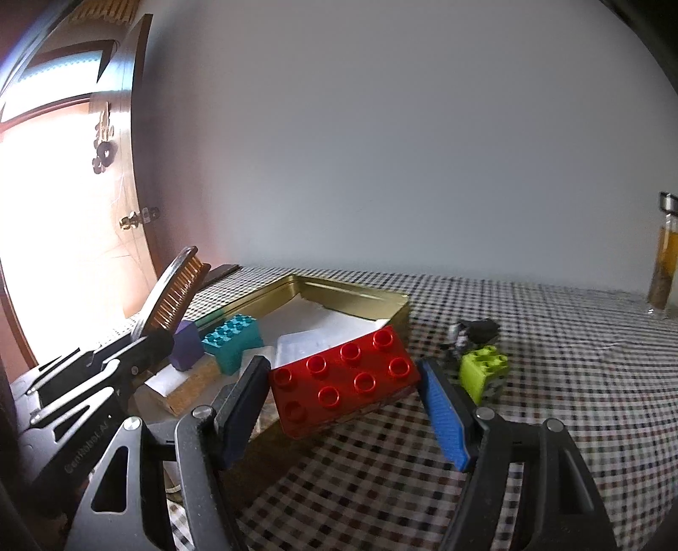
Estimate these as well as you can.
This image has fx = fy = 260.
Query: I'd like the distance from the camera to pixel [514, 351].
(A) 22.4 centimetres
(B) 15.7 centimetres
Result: A
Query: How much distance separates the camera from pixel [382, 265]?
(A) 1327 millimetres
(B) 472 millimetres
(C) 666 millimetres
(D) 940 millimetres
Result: B
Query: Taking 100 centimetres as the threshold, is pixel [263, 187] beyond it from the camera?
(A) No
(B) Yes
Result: A
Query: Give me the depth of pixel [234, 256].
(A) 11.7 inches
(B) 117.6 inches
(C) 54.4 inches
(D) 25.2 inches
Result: D
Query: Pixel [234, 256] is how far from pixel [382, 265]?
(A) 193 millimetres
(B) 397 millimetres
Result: B
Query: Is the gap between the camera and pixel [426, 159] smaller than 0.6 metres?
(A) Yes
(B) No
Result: A
